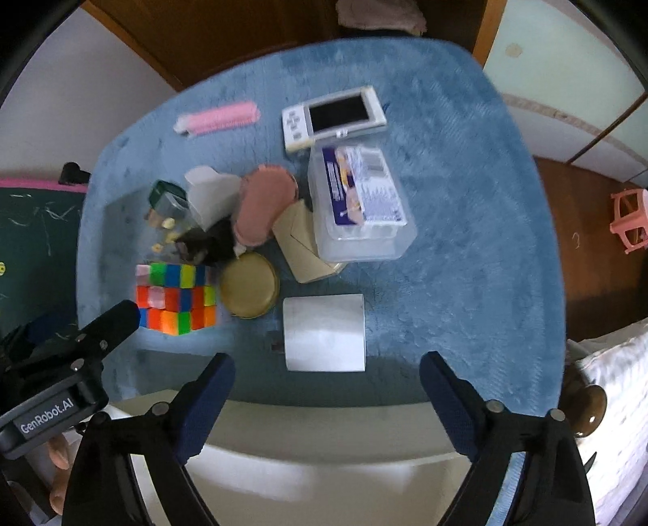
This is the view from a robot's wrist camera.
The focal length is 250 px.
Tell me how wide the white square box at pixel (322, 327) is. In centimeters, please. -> Around 5.3 centimeters, I'd say.
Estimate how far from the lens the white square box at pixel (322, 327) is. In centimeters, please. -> The depth is 16.1 centimeters.
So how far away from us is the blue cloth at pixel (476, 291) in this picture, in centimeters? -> Its depth is about 17.0 centimeters.
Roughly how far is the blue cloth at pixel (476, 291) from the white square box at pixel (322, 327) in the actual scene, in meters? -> It comes to 0.121 meters.
